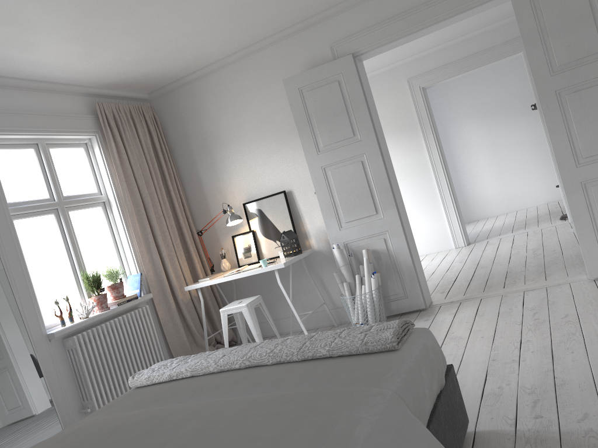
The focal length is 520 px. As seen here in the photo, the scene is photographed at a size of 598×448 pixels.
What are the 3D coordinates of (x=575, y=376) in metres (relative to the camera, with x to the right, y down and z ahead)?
(1.37, 0.76, 2.56)

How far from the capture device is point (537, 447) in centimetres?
206

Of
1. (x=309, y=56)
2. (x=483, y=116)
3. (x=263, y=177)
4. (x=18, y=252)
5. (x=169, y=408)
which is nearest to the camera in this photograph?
(x=169, y=408)

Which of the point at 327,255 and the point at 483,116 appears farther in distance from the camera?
the point at 483,116

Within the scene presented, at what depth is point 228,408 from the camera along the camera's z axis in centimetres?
174

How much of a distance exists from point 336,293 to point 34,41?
127 inches

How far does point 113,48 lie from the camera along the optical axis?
13.2 ft

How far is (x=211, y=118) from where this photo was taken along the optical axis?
5259 mm

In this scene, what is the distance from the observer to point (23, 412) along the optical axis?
3.42 m

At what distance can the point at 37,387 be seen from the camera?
3562mm

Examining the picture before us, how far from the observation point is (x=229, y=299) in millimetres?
5492

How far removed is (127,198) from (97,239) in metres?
0.45

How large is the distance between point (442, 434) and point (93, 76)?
158 inches

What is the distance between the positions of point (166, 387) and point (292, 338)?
637mm

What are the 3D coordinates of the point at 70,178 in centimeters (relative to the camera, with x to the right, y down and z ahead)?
(-200, -38, 452)

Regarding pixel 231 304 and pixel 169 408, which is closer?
pixel 169 408

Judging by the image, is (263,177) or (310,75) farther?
(263,177)

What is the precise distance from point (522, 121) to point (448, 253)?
3696 millimetres

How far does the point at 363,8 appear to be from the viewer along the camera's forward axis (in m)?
4.48

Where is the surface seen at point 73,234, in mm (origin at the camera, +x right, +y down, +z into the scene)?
(-1902, 107, 4376)

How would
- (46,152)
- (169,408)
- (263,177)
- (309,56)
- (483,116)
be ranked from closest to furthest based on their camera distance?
1. (169,408)
2. (46,152)
3. (309,56)
4. (263,177)
5. (483,116)

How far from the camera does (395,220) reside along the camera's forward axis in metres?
4.57

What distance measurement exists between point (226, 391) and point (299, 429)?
674 millimetres
